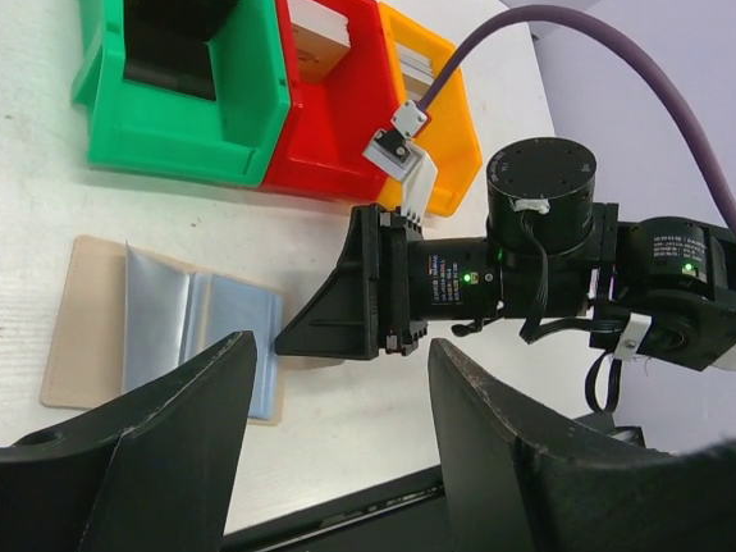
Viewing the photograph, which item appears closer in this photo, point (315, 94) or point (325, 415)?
point (325, 415)

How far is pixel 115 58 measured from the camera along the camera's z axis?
0.27 m

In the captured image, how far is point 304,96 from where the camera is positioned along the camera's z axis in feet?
1.55

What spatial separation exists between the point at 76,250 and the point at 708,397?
0.84 meters

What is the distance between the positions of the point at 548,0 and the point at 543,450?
1015 mm

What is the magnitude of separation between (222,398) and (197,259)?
261mm

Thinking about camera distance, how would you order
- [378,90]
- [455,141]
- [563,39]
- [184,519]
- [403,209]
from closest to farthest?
[184,519] → [403,209] → [378,90] → [455,141] → [563,39]

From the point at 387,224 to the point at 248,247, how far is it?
12.4cm

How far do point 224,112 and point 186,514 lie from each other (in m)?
0.36

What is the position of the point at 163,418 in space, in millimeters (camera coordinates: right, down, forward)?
(-35, 24, 83)

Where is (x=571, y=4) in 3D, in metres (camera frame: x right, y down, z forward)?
(0.365, -0.486, 0.915)

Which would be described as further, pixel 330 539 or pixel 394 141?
pixel 330 539

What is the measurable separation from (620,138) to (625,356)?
693 millimetres

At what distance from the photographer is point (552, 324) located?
30.1 cm

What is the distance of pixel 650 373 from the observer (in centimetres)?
80.3

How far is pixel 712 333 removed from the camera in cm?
27.3

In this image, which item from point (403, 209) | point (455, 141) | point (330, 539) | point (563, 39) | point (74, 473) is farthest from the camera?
point (563, 39)

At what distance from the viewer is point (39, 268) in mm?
286

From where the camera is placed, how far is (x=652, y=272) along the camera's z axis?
0.907 feet

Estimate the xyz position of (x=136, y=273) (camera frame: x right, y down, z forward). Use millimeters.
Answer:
(-150, -2, 322)

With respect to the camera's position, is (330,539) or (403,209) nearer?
(403,209)

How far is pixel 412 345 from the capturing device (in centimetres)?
33.6

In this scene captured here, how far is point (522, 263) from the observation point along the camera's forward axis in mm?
292
